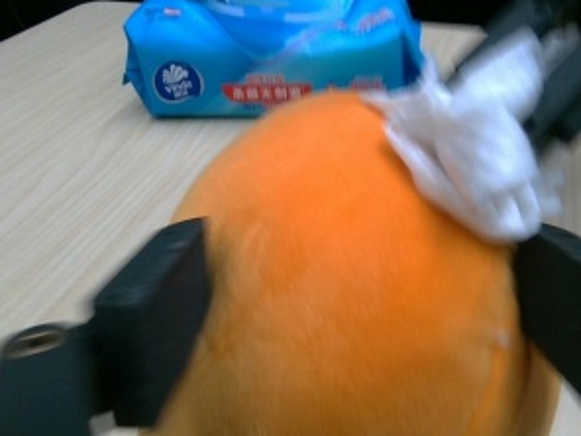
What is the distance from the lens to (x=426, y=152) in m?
0.091

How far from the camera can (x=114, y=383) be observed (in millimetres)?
65

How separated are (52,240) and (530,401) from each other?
0.796 ft

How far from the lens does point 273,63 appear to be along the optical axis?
0.908ft

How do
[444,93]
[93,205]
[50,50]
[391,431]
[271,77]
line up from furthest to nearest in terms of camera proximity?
[50,50] > [271,77] > [93,205] > [444,93] > [391,431]

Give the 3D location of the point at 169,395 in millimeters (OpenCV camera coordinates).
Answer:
(-19, 29, 70)

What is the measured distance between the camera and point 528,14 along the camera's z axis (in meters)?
0.097

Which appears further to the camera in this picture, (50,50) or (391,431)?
(50,50)

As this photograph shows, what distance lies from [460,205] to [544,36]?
4.9 centimetres

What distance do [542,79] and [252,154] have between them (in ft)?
0.215

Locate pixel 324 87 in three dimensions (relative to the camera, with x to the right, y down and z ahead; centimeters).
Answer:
(2.3, -8.7, 28.4)

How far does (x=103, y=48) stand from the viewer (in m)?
0.438

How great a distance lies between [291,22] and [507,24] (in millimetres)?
205

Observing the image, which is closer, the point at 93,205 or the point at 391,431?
the point at 391,431

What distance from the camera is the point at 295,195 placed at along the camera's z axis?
0.274ft

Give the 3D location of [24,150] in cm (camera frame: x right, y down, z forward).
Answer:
(-18.7, -4.8, 31.3)

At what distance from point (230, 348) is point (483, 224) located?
0.056m

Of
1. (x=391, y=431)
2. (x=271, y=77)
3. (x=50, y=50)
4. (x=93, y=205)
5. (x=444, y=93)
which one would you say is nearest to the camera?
(x=391, y=431)

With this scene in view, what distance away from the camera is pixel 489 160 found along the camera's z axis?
0.077 metres

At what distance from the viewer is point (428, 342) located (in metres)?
0.072

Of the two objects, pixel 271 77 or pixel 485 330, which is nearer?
pixel 485 330

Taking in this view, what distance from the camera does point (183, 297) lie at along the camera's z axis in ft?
0.249

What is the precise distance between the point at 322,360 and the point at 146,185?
8.83 inches
